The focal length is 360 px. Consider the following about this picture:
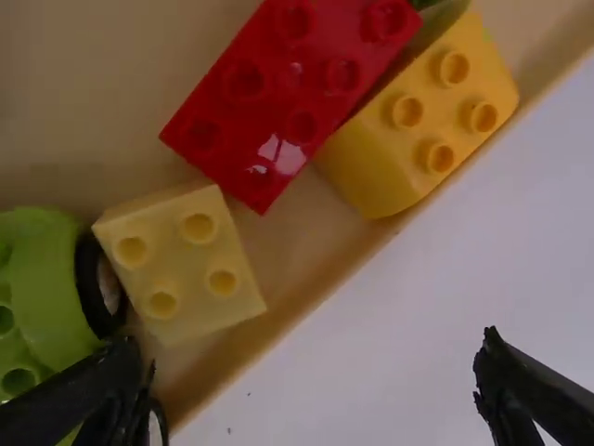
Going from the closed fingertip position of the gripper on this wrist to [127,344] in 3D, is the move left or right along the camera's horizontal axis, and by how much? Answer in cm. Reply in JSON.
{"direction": "left", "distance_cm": 4.3}

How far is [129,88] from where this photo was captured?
97 millimetres

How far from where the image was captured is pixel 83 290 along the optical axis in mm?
91

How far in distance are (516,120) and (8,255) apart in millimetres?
151

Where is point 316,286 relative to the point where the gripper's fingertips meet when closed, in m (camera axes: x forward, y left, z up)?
(0.027, -0.003, 0.014)

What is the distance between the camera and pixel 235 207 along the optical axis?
0.114 metres

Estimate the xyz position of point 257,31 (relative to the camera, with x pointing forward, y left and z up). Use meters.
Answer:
(0.082, 0.011, 0.044)

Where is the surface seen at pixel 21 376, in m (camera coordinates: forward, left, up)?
(0.090, 0.071, -0.038)

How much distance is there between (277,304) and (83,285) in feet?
0.193

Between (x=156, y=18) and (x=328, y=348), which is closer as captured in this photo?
(x=156, y=18)

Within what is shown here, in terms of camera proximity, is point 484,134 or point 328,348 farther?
point 328,348

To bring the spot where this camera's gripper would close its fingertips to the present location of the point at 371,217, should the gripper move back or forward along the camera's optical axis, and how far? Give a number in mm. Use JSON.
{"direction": "forward", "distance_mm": 22}

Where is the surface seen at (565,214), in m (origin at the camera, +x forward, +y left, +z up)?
(0.146, -0.106, 0.005)

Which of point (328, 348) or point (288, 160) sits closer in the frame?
point (288, 160)

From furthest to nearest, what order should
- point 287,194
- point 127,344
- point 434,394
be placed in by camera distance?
point 434,394 → point 287,194 → point 127,344

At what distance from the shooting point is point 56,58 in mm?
92

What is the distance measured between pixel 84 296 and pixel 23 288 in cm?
1.3

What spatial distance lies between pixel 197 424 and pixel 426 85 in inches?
5.50

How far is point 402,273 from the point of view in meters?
0.136

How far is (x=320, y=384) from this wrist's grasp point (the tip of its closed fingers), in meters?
0.056

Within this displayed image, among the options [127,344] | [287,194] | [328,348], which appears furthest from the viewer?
[328,348]

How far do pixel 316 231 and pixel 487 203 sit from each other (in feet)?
0.219

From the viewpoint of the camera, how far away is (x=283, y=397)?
0.463 ft

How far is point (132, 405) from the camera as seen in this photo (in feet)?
0.287

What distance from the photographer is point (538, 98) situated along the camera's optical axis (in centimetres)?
11.8

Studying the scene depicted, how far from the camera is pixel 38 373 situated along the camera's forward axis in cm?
8.8

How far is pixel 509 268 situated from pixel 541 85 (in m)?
0.070
